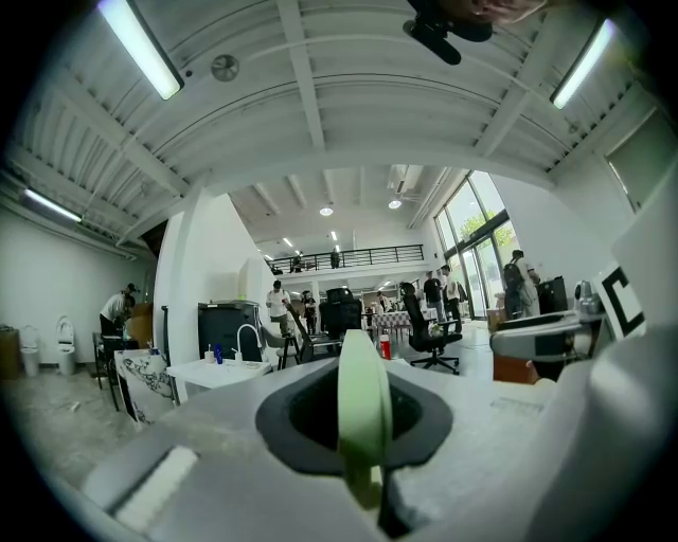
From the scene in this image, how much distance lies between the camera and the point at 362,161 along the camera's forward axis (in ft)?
4.566

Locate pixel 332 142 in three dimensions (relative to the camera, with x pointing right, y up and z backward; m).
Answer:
(-0.122, 1.308, -1.286)

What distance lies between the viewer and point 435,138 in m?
1.257

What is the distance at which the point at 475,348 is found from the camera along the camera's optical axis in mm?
1982

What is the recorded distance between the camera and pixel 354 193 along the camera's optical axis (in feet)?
20.376

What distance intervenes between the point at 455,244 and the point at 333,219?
4.946 meters

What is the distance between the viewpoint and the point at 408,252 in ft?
21.763

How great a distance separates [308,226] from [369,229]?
2.663 m

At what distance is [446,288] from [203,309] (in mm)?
4415

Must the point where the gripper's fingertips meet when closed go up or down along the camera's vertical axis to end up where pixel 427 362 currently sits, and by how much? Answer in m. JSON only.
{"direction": "down", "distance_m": 1.012}

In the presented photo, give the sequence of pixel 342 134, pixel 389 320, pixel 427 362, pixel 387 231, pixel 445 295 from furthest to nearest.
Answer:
pixel 387 231 > pixel 445 295 > pixel 389 320 > pixel 427 362 > pixel 342 134

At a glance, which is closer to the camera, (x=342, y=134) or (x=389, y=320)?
(x=342, y=134)

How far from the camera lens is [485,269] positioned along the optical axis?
12.232ft

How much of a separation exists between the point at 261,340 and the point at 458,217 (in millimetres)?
6247

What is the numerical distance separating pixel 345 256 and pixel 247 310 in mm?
5518

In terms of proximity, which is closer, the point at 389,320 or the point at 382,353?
the point at 382,353

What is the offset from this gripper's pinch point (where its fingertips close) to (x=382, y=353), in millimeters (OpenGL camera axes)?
(247, -459, -882)

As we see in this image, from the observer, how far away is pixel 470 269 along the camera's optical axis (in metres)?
4.374

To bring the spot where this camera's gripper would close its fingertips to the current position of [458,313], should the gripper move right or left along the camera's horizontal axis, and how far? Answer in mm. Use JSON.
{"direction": "right", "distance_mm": 2600}

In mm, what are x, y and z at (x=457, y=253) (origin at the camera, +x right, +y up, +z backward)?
(3890, 793, -4849)

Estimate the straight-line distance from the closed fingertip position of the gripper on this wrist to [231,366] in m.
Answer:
1.423

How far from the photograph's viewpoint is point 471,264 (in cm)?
429.1

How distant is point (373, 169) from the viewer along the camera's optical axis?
16.180ft

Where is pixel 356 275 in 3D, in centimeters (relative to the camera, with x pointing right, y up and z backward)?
(48.7, 2.1, -653.2)

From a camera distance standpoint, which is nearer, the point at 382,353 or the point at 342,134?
the point at 382,353

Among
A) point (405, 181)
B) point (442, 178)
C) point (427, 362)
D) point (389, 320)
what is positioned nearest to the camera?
point (427, 362)

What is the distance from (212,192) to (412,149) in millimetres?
2243
